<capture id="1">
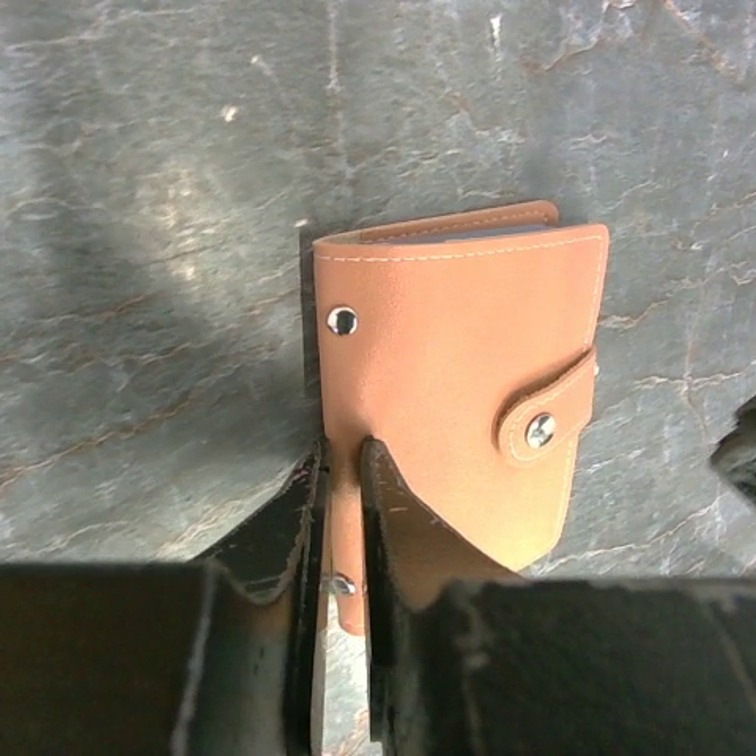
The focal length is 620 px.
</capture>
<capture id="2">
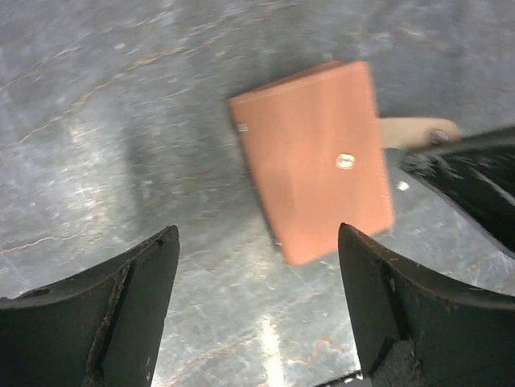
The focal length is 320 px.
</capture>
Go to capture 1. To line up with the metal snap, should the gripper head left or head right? Right.
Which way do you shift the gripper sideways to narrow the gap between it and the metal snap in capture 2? Right.
